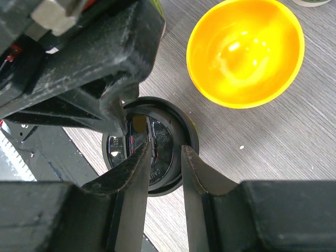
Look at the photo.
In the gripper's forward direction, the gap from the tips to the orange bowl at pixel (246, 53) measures 5.3 in.
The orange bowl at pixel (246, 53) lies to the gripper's right.
